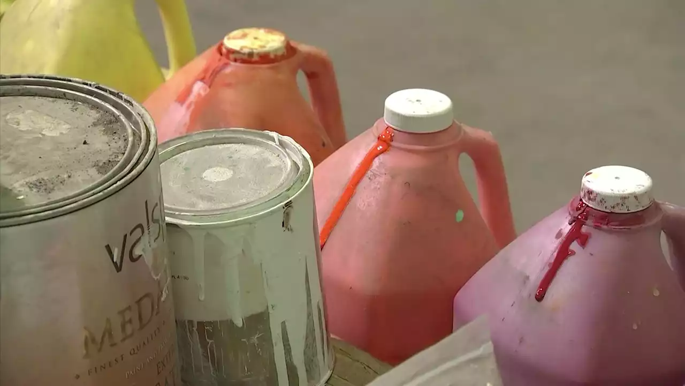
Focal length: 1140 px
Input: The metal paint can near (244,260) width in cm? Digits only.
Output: 9.5
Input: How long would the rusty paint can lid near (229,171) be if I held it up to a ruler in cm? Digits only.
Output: 9.7
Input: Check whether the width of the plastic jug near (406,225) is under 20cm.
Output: yes
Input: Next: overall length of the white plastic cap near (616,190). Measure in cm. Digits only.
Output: 4.9
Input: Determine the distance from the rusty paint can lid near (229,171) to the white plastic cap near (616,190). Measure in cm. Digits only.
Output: 26.8
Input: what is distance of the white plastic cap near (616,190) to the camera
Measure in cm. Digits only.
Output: 79.0
